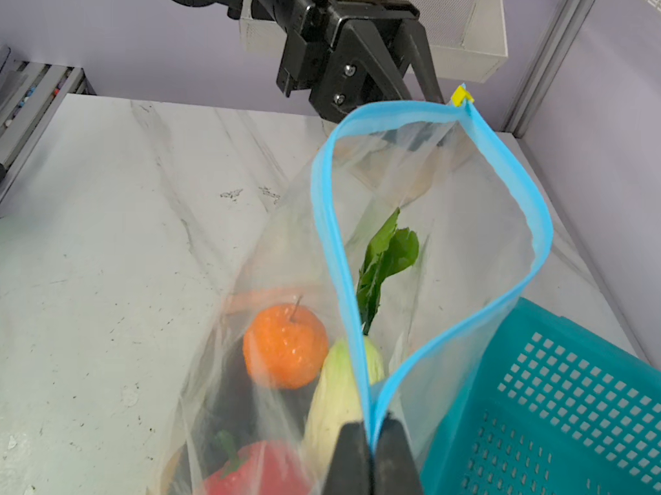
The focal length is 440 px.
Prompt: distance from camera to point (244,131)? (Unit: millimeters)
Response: Point (244,131) sits about 630 millimetres away.

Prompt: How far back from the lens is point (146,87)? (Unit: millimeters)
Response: 688 millimetres or so.

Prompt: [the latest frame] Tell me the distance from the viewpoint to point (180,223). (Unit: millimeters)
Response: Maybe 516 millimetres.

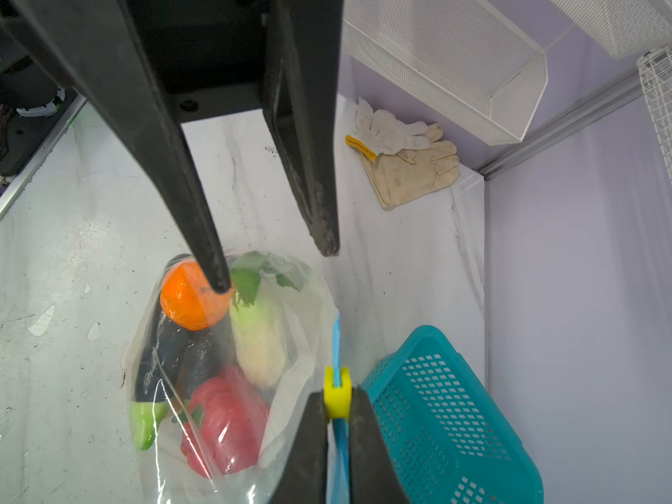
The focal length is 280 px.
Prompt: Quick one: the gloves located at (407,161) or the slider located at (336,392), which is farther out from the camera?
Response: the gloves

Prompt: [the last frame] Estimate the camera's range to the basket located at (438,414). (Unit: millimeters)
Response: The camera is 430 millimetres from the basket located at (438,414).

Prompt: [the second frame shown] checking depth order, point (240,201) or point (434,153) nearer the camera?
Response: Point (240,201) is the nearer one.

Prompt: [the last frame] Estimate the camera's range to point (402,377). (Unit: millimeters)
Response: Its depth is about 437 millimetres.

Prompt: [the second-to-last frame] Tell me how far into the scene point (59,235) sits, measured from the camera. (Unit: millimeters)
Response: It's 485 millimetres away.

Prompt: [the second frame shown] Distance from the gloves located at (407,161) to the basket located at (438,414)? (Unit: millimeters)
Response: Somewhere around 420 millimetres.

